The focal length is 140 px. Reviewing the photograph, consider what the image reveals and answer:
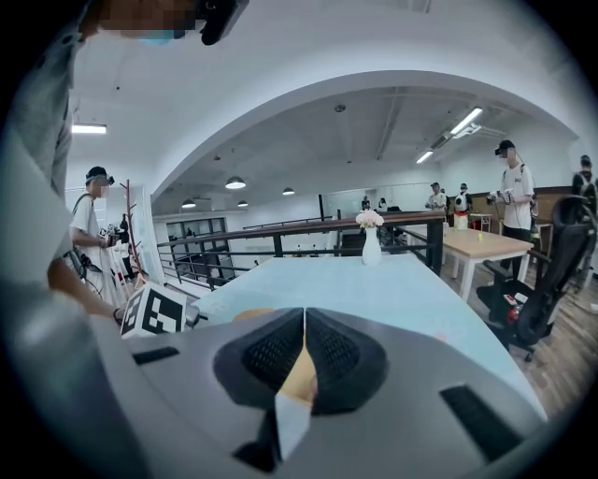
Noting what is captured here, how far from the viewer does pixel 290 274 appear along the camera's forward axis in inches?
28.57

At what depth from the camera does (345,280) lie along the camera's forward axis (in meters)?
0.591

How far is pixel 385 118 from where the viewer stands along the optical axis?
2.793 meters

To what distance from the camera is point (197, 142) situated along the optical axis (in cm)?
138.0

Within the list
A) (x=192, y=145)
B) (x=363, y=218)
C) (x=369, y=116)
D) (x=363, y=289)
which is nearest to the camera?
(x=363, y=289)

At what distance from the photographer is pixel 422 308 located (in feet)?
1.048

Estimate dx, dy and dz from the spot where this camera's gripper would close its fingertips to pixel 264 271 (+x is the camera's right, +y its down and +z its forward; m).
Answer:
(-0.223, 0.146, 0.697)

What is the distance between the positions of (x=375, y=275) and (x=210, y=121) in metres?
2.280

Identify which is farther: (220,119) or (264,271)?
(220,119)

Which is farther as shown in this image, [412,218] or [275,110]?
[275,110]

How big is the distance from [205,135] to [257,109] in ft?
2.695

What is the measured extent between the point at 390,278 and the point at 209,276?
2128 millimetres

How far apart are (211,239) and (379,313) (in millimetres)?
1802

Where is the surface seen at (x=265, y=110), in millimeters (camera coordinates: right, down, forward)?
(-372, -1239, 1079)

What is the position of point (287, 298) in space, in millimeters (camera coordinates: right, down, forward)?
(-62, 227, 500)

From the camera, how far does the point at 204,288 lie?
2.006 meters

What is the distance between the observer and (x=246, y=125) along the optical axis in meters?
1.242

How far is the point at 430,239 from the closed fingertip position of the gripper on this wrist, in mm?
1248

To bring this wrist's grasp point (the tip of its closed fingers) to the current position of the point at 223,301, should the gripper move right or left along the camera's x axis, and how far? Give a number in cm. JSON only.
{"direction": "left", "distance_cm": 31.6}

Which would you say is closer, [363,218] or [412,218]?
[363,218]

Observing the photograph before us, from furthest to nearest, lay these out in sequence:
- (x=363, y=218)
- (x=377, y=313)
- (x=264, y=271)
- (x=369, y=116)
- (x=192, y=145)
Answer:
(x=369, y=116) → (x=192, y=145) → (x=264, y=271) → (x=363, y=218) → (x=377, y=313)

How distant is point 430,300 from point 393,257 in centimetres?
44.1

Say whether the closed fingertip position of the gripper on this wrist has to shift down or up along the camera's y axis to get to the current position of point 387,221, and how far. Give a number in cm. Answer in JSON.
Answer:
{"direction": "up", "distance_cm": 16.6}

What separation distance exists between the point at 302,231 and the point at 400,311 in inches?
33.79

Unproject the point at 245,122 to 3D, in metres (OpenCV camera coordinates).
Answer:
(-0.619, -1.222, 1.183)

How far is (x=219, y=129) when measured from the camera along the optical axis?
3.967 feet

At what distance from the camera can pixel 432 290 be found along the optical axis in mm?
380
